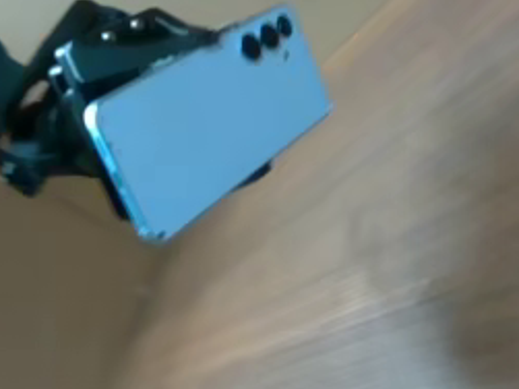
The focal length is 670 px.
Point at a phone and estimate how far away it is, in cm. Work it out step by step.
Location: (197, 125)
Edges: (179, 56), (247, 179)
Size in the image = √((247 - 179)² + (179 - 56)²) = 141 px
Real size ≈ 7.0 cm
Distance = focal length × real size / size in the image = 670 × 7.0 / 141 = 33.3 cm
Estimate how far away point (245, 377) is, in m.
0.569
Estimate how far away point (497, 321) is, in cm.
33.4
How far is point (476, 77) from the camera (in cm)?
47.9
